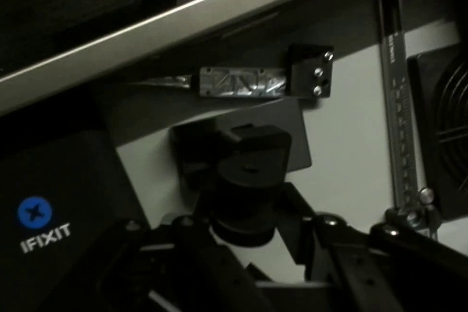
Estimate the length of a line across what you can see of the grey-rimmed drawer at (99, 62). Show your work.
Actual size ≈ 1.7 cm
Edge pixels: (91, 42), (104, 74)
Apparent size = √((104 - 91)² + (74 - 42)²) = 35 px
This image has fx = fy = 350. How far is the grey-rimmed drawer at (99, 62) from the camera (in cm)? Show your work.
Depth = focal length × actual size / apparent size = 350 × 1.7 / 35 = 17.0 cm
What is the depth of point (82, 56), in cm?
18.3
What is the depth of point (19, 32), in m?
1.013
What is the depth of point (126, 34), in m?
0.182
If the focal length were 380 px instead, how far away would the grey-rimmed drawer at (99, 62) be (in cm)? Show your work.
Depth = focal length × actual size / apparent size = 380 × 1.7 / 35 = 18.5 cm
